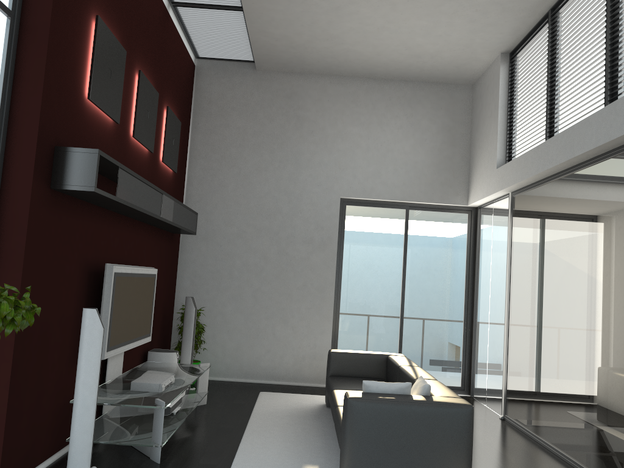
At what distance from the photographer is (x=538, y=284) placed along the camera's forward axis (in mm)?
5651

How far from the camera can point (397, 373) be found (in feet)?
18.4

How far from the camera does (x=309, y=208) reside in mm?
7792

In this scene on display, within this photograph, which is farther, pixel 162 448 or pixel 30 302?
pixel 162 448

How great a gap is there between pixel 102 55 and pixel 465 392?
632 centimetres

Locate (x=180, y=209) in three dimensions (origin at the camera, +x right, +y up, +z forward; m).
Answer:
(-1.54, 0.29, 6.34)

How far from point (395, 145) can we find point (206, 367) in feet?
13.5

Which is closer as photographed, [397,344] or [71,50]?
[71,50]

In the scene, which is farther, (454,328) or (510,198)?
(454,328)

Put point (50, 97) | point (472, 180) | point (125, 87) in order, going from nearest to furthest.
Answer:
point (50, 97) < point (125, 87) < point (472, 180)

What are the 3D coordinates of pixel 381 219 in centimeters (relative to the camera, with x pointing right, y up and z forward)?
(101, 22, 790)

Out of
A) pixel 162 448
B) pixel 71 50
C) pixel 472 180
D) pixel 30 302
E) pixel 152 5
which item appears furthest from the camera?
pixel 472 180

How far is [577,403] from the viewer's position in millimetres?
4714

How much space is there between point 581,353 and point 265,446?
9.42 feet

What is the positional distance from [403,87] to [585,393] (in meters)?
4.97

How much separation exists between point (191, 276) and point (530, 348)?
4515 millimetres

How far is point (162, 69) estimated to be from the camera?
6264 millimetres

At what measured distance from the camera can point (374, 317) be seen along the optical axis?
25.5ft

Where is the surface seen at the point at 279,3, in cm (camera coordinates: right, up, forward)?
(-36, 256, 600)

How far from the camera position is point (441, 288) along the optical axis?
7.86m

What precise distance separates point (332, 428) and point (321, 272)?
2.68 meters

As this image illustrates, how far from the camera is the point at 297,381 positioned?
7.58 metres

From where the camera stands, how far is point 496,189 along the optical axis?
6.68 metres
